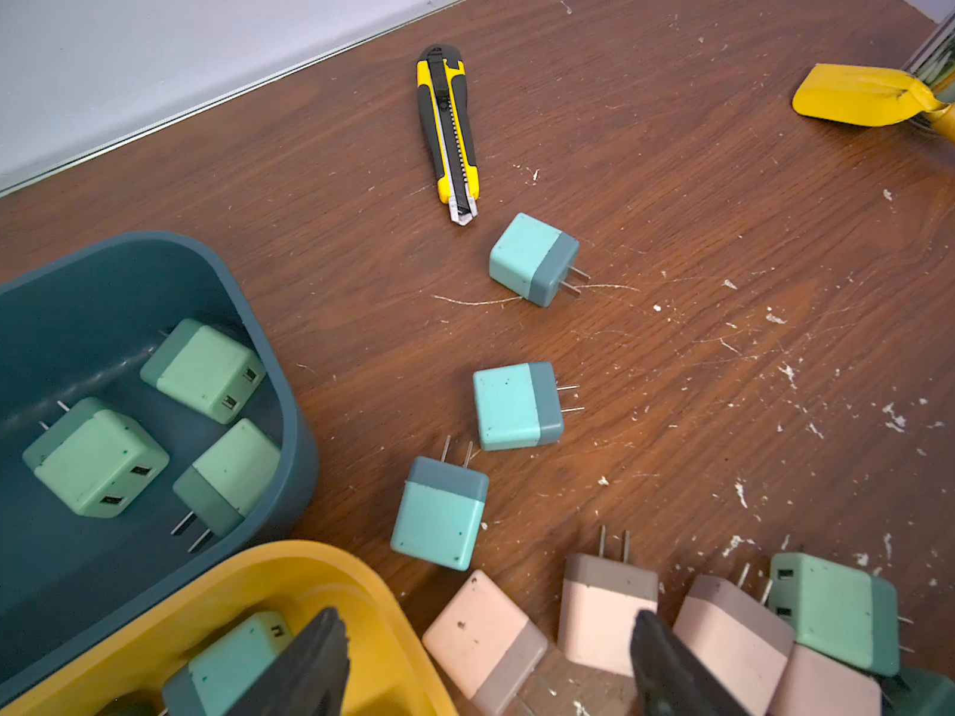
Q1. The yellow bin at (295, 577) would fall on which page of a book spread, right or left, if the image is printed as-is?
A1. left

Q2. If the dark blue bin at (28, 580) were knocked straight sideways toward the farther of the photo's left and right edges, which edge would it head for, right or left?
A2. right

